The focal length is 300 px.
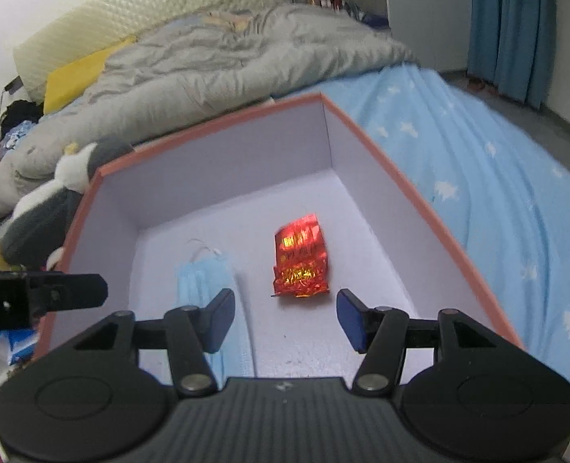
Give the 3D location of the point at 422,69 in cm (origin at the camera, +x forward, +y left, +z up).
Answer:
(61.5, -34.2, 40.1)

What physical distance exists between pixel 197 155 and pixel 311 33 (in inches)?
23.76

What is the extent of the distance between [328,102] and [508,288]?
0.282 metres

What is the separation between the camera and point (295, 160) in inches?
15.50

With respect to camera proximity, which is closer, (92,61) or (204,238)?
(204,238)

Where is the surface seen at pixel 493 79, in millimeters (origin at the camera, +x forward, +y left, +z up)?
(1545, -1470, 1056)

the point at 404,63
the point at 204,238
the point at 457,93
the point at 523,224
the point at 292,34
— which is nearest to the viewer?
the point at 523,224

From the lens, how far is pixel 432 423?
0.136ft

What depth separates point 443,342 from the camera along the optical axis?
0.068 metres

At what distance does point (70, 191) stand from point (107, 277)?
0.196 metres

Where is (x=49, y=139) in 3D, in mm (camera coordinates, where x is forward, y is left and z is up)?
(555, 585, 222)

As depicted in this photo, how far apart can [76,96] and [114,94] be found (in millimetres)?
842

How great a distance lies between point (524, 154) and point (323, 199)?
347mm

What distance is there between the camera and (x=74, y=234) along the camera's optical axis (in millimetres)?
257

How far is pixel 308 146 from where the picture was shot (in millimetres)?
383

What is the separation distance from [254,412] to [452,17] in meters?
2.225

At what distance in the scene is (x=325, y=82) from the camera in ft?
2.014

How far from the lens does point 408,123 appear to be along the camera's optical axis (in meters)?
0.462

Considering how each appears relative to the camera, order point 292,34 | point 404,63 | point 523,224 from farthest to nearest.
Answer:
point 292,34 → point 404,63 → point 523,224

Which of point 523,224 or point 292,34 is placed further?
point 292,34

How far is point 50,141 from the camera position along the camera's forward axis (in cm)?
54.9

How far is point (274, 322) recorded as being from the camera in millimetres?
279

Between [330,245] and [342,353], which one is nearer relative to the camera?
[342,353]
